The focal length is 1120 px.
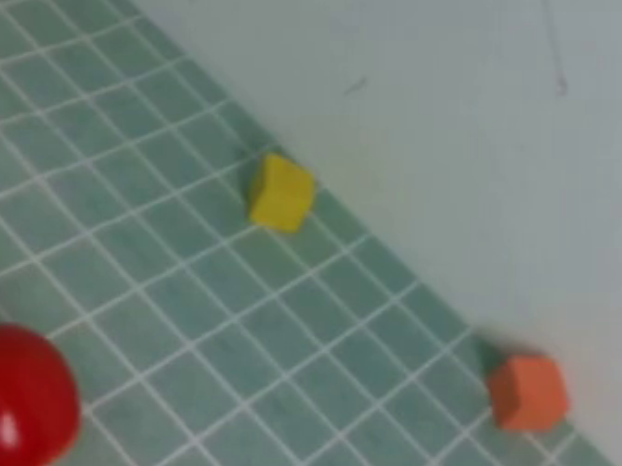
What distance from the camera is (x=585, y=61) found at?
0.613 metres

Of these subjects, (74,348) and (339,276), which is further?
(339,276)

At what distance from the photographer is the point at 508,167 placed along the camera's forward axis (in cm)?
68.4

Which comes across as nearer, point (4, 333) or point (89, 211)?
point (4, 333)

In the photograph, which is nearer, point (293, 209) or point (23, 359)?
point (23, 359)

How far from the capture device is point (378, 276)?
0.772 metres

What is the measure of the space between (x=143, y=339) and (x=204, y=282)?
0.064 metres

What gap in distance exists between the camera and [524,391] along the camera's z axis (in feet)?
2.354

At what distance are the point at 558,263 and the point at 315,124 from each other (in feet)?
0.639

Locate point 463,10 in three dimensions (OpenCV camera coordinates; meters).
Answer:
(0.089, -0.130, 0.648)

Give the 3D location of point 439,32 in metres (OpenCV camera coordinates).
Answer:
(0.077, -0.121, 0.667)

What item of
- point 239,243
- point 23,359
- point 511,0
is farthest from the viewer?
point 239,243

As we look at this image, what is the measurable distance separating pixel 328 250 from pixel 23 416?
29.8 cm

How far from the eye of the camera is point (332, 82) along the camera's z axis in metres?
0.745

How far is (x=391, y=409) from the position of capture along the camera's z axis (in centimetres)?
70.4

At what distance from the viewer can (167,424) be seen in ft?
2.045

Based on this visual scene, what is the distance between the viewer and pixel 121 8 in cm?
82.7

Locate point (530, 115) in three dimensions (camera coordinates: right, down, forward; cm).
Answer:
(12.9, -6.9, 65.4)

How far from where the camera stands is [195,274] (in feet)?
2.294

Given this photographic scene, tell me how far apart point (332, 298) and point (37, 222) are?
0.197 metres

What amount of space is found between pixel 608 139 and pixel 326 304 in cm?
21.4

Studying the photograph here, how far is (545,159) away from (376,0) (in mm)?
143

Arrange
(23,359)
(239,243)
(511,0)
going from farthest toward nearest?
(239,243) > (511,0) > (23,359)
